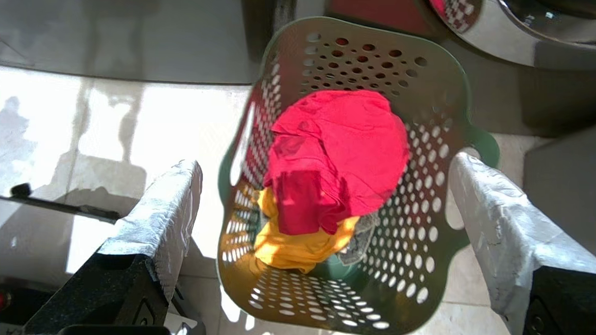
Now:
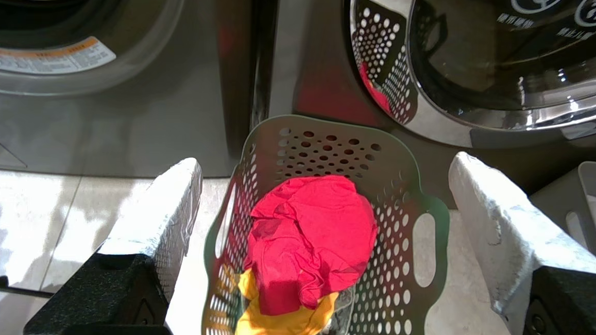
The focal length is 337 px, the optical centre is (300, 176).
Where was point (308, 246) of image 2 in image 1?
[332, 169]
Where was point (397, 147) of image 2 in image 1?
[447, 63]
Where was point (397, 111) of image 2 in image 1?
[453, 14]
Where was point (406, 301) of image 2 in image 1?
[431, 238]
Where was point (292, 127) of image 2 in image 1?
[323, 32]
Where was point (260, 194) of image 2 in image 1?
[283, 106]
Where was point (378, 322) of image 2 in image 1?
[398, 251]
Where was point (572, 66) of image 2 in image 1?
out of view
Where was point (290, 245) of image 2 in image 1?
[313, 166]
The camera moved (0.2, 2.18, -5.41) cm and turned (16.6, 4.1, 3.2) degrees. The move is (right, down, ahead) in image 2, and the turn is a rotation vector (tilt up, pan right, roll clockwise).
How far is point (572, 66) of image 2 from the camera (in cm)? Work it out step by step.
Match in image 1: out of view, so can't triangulate
Estimated depth ≈ 43.7 cm
